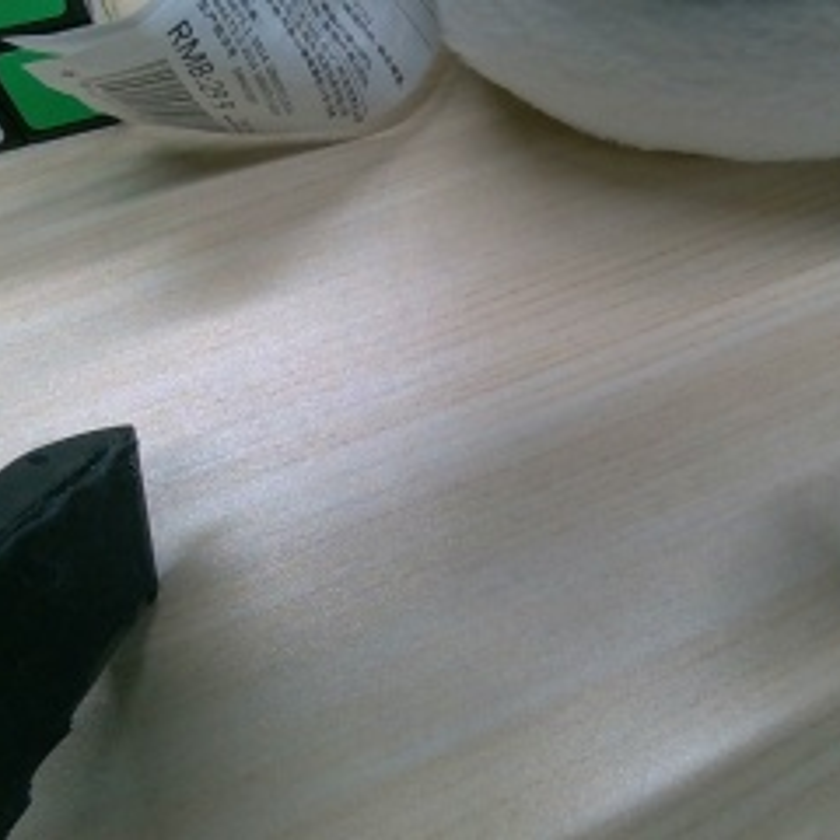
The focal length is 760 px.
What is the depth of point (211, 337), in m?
0.114
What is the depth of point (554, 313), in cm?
11.6
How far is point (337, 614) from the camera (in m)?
0.096
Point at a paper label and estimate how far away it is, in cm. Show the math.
Location: (288, 68)
Opposite edges: (29, 68), (428, 68)
Size in the image = 428 - 29 = 399 px
Actual size ≈ 5.9 cm
Distance from the camera = focal length · actual size / size in the image = 760 · 5.9 / 399 = 11.2 cm
